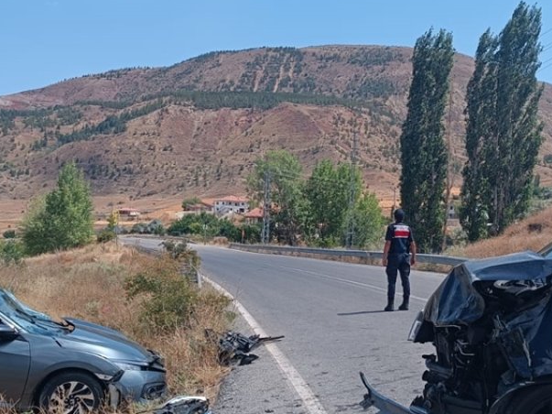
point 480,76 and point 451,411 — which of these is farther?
point 480,76

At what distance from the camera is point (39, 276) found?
26640 mm

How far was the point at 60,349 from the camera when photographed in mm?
7707

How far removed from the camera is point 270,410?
6.81 m

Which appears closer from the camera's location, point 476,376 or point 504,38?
point 476,376

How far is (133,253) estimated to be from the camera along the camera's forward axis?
34513 mm

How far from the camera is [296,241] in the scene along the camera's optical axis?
79.7 meters

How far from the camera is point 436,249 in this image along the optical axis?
44.6m

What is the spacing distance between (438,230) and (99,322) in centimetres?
3422

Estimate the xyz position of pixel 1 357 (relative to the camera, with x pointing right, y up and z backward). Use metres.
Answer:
(-2.58, -1.43, -7.65)

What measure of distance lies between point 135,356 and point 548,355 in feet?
16.3

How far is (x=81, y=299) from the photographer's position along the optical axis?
17659mm

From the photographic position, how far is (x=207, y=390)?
8.23 metres

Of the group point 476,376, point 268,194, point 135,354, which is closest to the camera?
point 476,376

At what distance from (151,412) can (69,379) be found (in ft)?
3.31

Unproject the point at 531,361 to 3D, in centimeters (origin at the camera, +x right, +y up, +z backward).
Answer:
(142, -86, -415)

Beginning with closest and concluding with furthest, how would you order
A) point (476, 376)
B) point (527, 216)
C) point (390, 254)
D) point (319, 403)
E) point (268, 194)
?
point (476, 376) < point (319, 403) < point (390, 254) < point (527, 216) < point (268, 194)

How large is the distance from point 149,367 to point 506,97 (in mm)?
35860

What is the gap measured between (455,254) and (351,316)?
22.0m

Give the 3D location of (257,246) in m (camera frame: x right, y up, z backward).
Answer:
(-1.32, -3.02, -59.01)

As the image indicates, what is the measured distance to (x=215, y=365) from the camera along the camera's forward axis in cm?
928

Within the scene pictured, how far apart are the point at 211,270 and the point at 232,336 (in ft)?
70.7

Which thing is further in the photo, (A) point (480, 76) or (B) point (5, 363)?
(A) point (480, 76)
